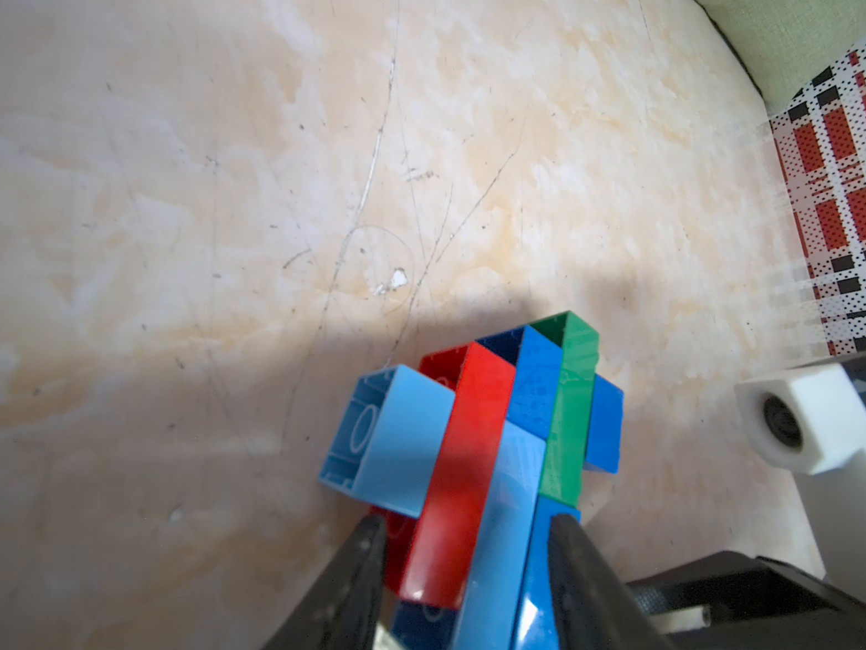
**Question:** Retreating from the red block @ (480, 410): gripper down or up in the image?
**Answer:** down

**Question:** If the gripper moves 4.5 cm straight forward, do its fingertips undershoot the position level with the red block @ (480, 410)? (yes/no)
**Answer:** no

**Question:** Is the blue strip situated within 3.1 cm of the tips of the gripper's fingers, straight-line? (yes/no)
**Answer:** yes

